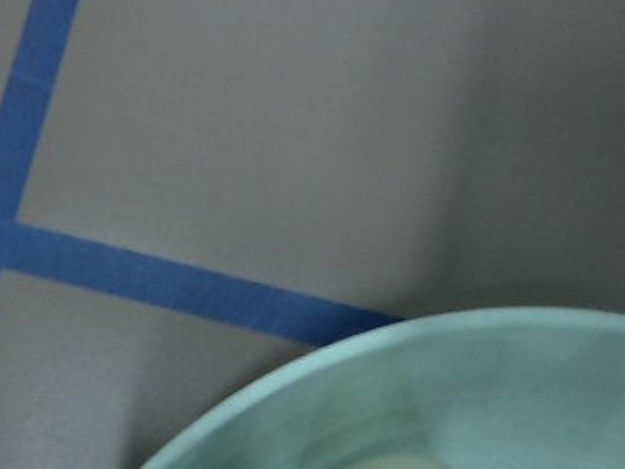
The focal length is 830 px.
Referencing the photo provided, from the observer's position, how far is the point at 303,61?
0.179m

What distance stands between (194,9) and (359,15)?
0.117 ft

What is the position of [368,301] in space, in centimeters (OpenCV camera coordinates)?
(1.2, 1.4, 17.4)

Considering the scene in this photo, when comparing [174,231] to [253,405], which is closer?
[253,405]

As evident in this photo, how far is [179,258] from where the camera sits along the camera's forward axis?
0.174 meters

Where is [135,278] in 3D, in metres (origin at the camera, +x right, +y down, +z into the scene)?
(-0.037, 0.009, 0.173)

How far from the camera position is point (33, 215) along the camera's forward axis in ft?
0.572

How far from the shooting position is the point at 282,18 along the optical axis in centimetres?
18.0

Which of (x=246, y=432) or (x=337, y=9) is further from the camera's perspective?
(x=337, y=9)

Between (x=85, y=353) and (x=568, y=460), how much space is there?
102mm

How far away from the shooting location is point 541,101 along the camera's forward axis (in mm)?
180

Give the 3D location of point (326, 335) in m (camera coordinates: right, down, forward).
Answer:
(0.003, 0.021, 0.173)

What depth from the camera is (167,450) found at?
5.65 inches

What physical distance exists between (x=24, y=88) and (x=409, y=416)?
106 mm

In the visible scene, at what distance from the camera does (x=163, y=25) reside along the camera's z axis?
179mm

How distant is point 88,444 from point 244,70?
8.5 cm

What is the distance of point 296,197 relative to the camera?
0.578ft

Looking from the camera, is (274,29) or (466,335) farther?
(274,29)

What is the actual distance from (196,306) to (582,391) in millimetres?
79

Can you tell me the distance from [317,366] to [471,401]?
3.6cm

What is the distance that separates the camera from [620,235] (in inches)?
7.00
